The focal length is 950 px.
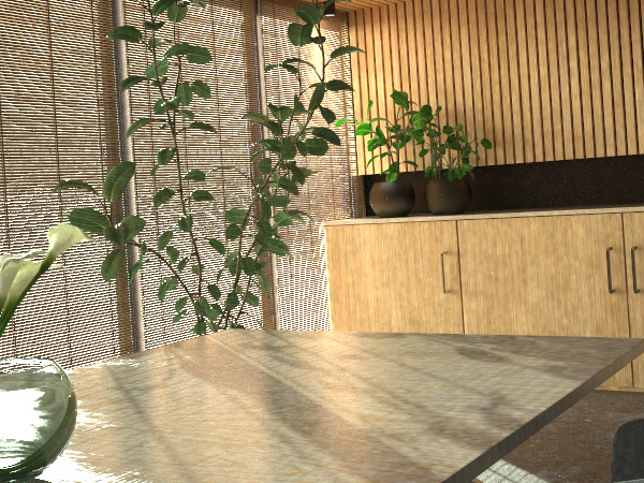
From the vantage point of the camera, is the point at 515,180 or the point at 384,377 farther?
the point at 515,180

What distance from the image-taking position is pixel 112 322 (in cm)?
573

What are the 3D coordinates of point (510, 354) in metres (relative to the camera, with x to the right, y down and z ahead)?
(0.62, 0.37, 3.16)

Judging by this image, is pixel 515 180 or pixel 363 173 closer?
pixel 515 180

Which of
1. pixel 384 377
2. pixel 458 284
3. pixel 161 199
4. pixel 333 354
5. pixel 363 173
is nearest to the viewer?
pixel 384 377

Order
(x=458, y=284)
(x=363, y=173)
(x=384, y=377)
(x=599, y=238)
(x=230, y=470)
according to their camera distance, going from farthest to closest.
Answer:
(x=363, y=173) → (x=458, y=284) → (x=599, y=238) → (x=384, y=377) → (x=230, y=470)

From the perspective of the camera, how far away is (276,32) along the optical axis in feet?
23.9

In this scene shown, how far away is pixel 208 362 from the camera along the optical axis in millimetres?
3423

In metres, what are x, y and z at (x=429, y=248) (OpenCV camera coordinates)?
(0.83, 0.05, 7.28)

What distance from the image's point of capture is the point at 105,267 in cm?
555

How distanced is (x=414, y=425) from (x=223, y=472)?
1.69 ft

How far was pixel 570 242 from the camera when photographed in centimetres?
670

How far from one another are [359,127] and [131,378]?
4766mm

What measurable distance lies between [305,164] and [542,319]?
2.20 m

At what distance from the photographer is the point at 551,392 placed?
257cm

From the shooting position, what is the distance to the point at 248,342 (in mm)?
3812

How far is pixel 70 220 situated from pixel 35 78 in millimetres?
809

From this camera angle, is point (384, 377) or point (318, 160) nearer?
point (384, 377)

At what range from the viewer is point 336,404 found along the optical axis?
261 centimetres

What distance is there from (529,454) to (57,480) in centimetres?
368

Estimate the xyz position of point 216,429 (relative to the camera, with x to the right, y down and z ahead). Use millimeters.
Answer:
(-264, 470, 2416)

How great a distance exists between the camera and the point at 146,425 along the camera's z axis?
2515mm

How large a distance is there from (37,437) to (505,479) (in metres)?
3.32
